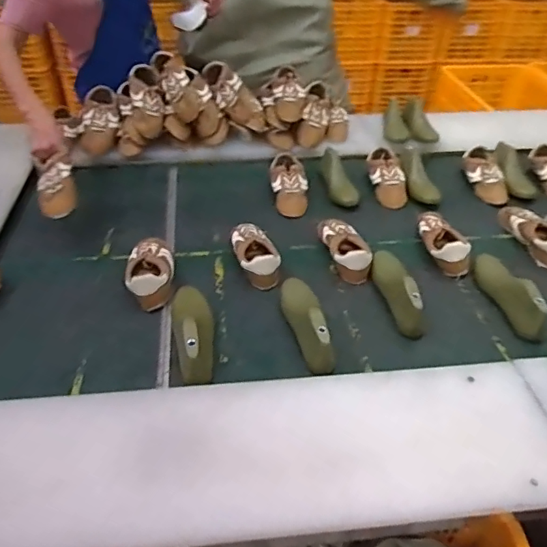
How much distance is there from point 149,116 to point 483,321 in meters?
1.029

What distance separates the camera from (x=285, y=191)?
133.0 cm

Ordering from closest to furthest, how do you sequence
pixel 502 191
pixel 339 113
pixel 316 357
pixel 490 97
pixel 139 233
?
1. pixel 316 357
2. pixel 139 233
3. pixel 502 191
4. pixel 339 113
5. pixel 490 97

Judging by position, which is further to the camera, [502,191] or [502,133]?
[502,133]

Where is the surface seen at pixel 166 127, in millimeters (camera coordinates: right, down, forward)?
(-306, -420, 1434)

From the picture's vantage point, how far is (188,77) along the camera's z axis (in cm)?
143.1

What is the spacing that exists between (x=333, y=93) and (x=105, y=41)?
0.770 metres

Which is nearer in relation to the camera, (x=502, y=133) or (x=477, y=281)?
(x=477, y=281)

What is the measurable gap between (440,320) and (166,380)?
540 millimetres

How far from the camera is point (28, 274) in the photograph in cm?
100.4

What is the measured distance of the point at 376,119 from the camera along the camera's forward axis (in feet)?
5.341

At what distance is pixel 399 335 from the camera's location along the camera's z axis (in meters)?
0.985

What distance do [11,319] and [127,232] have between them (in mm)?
368

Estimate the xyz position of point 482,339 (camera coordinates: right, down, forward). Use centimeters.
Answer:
(40.9, 13.0, 97.8)

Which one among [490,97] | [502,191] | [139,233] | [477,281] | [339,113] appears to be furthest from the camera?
[490,97]

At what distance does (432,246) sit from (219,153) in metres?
0.692

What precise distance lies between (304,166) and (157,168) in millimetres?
421

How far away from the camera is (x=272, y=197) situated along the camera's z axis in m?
1.342

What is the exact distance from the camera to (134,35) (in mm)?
1459

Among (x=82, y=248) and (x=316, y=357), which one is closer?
(x=316, y=357)

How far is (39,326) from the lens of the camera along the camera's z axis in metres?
0.909

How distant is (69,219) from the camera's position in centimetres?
112.4

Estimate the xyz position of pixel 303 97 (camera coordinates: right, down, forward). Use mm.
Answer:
(91, -527, 1493)
